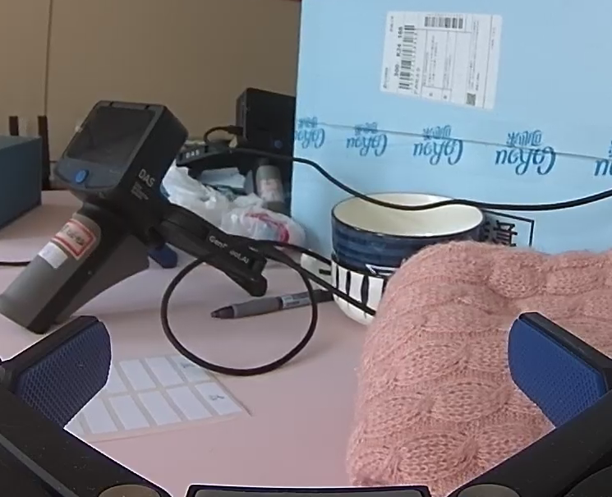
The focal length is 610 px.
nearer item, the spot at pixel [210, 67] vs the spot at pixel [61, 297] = The spot at pixel [61, 297]
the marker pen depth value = 47.6cm
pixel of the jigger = Jigger not visible
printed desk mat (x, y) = Printed desk mat not visible
